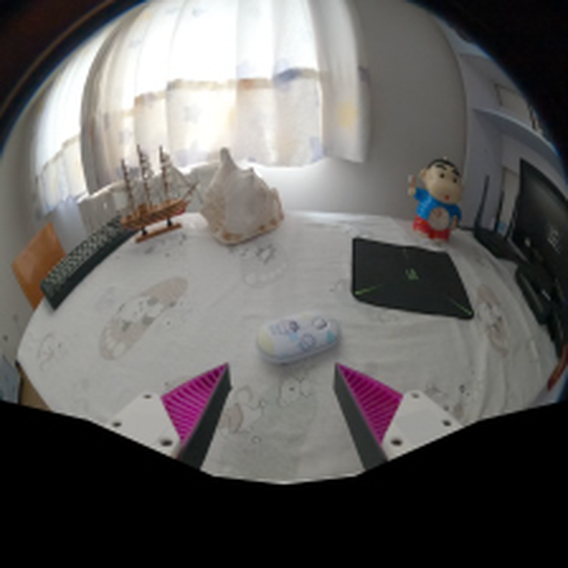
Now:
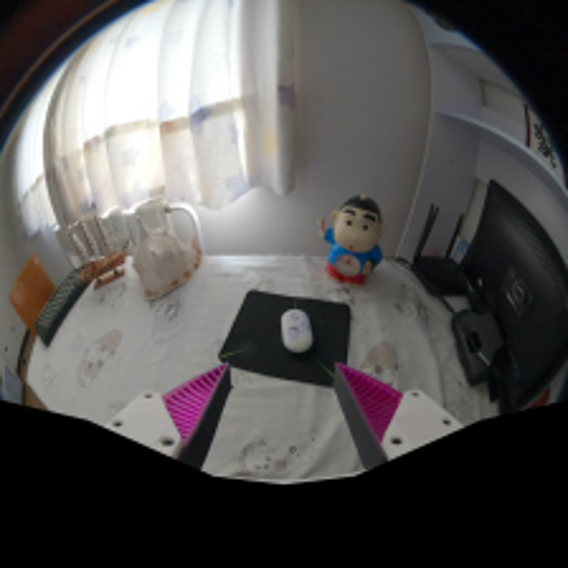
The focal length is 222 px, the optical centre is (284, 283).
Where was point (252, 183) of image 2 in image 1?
[325, 152]
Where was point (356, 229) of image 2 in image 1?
[448, 181]
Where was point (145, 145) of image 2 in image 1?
[211, 104]
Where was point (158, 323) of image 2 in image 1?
[248, 266]
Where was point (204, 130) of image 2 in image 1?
[291, 88]
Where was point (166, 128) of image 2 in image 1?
[244, 84]
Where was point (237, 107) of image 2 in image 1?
[316, 78]
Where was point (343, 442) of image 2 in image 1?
[493, 370]
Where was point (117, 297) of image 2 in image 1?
[175, 247]
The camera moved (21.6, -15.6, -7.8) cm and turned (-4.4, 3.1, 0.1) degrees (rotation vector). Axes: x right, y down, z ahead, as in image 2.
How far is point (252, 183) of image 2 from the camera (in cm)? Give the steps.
Same point in image 1: (325, 152)
Lens distortion: too large to triangulate
Depth by eye ≈ 71.0 cm
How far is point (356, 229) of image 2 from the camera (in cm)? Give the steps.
Same point in image 1: (448, 181)
Lens distortion: too large to triangulate
Depth by eye ≈ 44.9 cm
